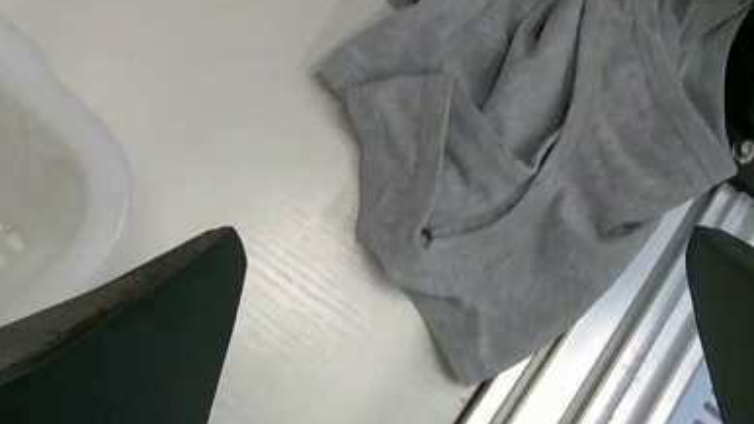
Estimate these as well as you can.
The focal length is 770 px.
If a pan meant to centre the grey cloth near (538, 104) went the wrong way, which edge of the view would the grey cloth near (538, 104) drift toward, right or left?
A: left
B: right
B: right
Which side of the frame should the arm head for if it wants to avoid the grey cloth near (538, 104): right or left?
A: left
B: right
A: left
